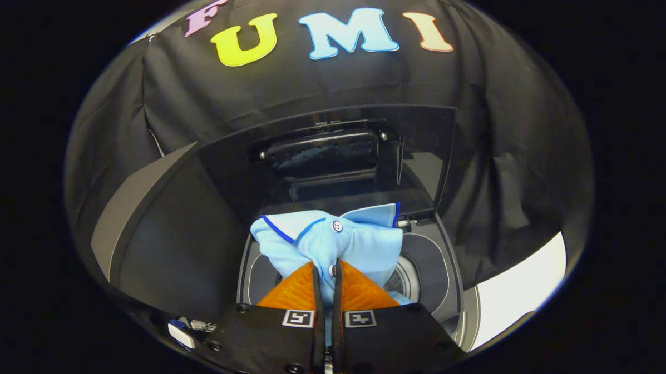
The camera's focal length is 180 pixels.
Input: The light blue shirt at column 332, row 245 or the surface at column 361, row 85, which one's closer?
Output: the light blue shirt at column 332, row 245
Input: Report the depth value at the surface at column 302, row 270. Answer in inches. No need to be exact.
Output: 5 in
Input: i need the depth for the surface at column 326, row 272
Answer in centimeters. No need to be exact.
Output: 12 cm
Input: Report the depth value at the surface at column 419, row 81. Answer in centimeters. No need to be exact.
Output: 53 cm
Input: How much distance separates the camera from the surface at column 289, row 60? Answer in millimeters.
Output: 503 mm
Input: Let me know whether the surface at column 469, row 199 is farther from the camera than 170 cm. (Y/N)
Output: N
